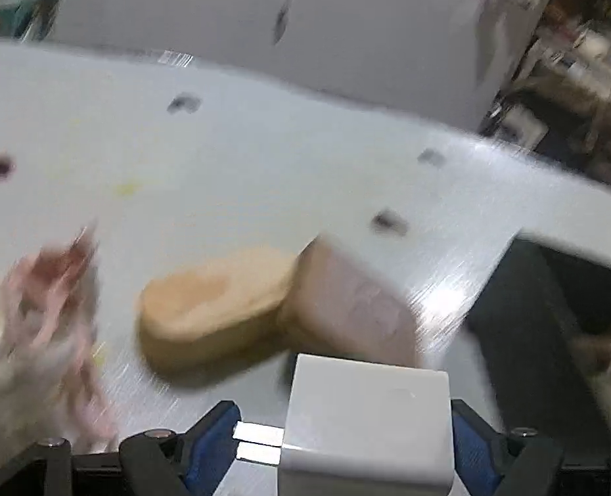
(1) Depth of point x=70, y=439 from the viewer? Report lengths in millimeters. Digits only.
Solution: 145
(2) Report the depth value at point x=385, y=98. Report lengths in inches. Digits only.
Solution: 46.1
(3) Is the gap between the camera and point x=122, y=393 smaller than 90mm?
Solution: No
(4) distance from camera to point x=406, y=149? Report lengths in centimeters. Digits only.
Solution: 49.3
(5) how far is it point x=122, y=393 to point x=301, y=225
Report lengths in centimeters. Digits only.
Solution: 17.4
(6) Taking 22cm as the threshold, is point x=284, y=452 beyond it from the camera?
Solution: No
